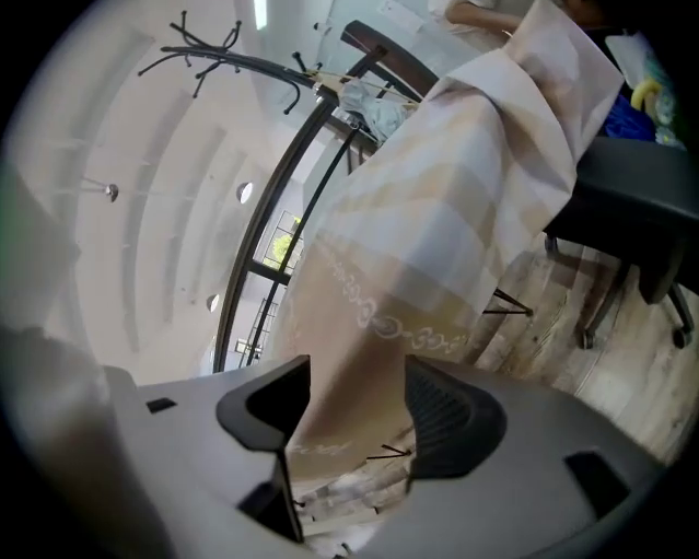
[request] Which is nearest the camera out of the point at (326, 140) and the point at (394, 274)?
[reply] the point at (394, 274)
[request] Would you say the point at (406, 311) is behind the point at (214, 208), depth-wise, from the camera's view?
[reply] nope
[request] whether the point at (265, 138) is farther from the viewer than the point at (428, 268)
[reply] yep
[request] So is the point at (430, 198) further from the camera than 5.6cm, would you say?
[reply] yep
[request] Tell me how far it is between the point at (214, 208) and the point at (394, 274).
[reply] around 552.5cm
